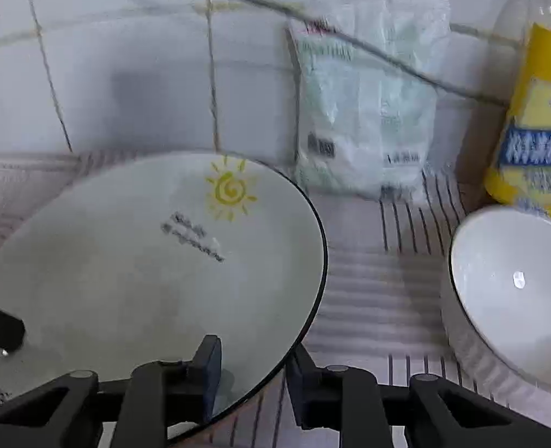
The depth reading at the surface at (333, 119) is 26 centimeters.
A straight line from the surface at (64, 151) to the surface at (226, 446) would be 32 centimeters long.
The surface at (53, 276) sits 20 centimeters from the camera.
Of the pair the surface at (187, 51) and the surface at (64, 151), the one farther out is the surface at (64, 151).
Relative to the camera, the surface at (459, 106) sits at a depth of 29 centimeters.
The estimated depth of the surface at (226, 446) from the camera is 17 centimeters.
